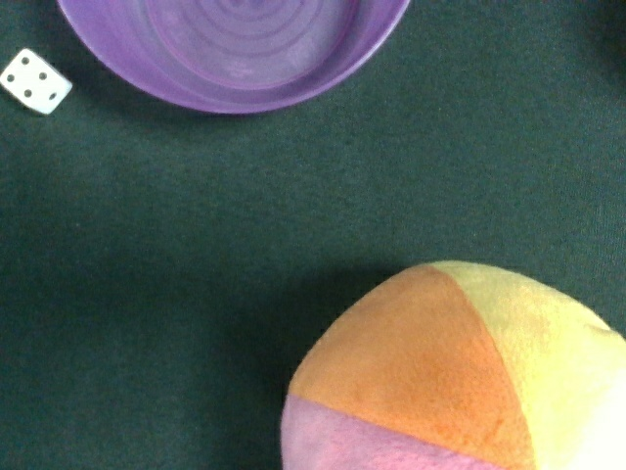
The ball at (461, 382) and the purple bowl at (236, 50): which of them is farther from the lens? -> purple bowl
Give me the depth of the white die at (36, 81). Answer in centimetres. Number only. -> 22.0
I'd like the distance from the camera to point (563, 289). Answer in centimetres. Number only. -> 22.8
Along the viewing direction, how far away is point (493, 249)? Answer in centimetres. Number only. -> 22.8
